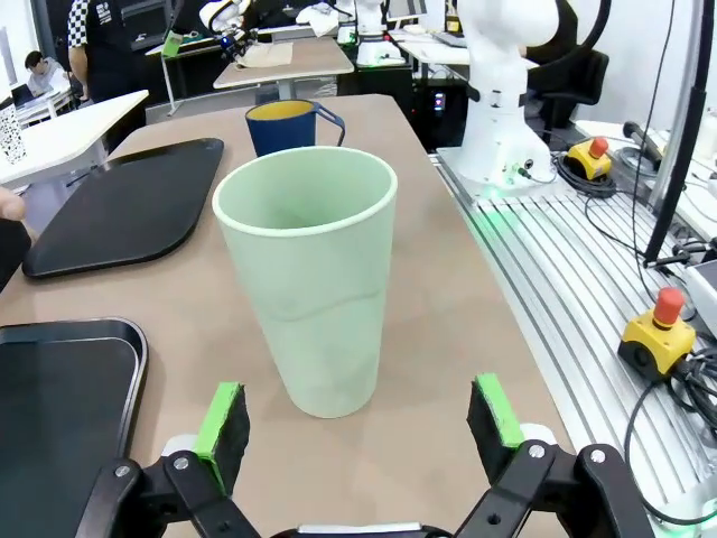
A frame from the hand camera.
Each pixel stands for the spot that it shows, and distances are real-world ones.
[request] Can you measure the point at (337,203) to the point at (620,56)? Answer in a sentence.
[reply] The point at (620,56) lies at a distance from the point at (337,203) of about 3.112 m.
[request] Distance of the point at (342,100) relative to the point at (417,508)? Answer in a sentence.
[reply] The estimated distance from the point at (342,100) to the point at (417,508) is 0.796 m.
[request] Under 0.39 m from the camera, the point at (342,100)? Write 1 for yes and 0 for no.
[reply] 0
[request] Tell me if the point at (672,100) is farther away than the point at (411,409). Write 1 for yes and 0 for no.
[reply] 1
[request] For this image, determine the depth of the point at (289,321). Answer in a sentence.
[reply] The distance from the camera to the point at (289,321) comes out to 0.188 m.
